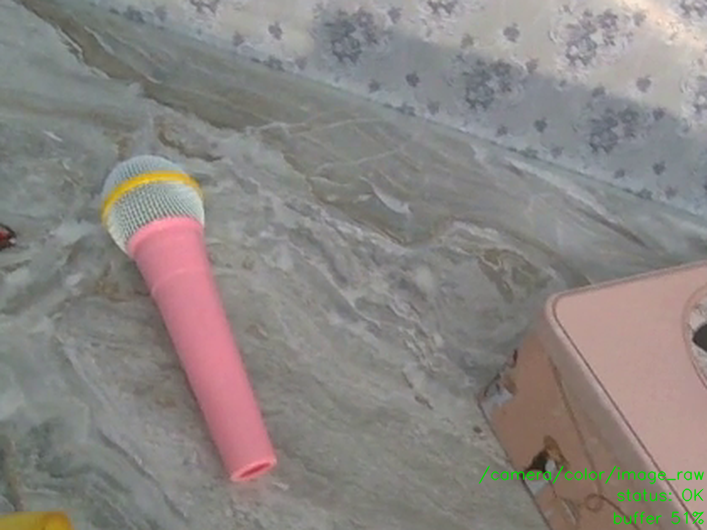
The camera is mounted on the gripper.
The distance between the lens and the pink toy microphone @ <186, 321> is 31.9 cm.
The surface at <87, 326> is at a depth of 33.4 cm.
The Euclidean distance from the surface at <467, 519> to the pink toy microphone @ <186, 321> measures 16.7 cm.
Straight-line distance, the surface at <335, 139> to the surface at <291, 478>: 26.7 cm.
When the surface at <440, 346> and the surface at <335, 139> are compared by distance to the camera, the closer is the surface at <440, 346>.
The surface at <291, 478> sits 30.8 cm from the camera.
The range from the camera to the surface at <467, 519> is 31.8 cm.
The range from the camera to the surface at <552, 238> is 48.7 cm.
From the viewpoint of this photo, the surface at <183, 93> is 47.8 cm away.
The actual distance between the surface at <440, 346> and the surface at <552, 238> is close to 15.5 cm.
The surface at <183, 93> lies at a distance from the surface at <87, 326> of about 20.9 cm.
